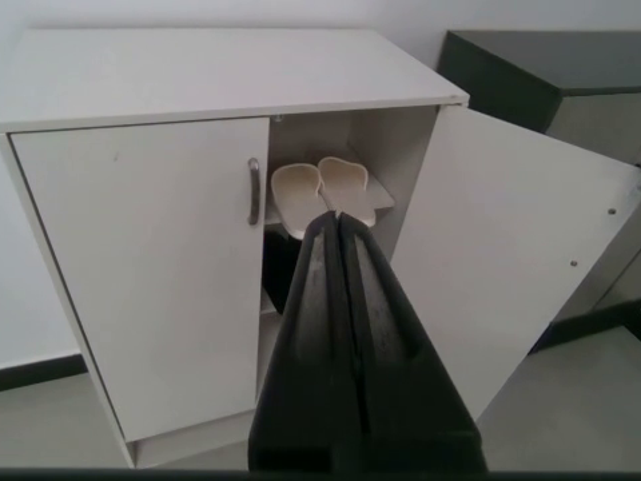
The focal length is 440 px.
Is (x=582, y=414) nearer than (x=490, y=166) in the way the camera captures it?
No

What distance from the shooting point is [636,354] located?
1.046 meters

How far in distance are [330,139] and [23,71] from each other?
1.363 ft

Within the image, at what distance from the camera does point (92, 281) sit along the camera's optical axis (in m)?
0.405

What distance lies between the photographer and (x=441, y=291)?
0.572 metres

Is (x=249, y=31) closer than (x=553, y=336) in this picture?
Yes

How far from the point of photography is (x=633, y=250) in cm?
83.9

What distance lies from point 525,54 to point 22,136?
0.579 meters

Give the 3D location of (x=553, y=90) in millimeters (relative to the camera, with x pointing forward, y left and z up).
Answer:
(500, -260, 168)

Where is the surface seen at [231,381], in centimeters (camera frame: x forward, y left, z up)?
(61.9, 12.9, -20.3)

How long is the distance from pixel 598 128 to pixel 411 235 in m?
0.263

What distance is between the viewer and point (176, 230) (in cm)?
40.8

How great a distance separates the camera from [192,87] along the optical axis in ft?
1.211

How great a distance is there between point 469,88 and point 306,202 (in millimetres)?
288

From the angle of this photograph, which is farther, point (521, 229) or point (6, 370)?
point (6, 370)

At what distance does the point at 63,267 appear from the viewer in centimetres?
38.2

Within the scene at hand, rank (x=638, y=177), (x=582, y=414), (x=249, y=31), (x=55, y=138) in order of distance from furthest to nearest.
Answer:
(x=582, y=414)
(x=249, y=31)
(x=638, y=177)
(x=55, y=138)

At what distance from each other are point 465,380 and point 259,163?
439mm

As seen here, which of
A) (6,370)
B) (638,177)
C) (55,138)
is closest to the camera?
(55,138)

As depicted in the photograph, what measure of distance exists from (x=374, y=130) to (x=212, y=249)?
295 mm

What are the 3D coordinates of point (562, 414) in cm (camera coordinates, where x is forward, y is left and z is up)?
(90.8, -49.5, -35.8)

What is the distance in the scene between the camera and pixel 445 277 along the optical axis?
55.7 centimetres

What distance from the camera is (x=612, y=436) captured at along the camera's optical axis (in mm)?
896
